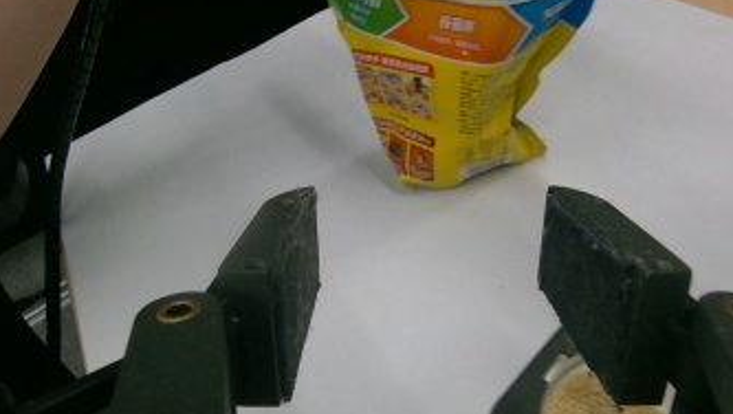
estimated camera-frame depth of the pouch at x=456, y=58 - 0.227 metres
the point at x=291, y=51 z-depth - 0.460 metres
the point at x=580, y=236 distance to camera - 0.085 metres
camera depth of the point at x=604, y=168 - 0.289 metres
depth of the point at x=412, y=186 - 0.304 metres
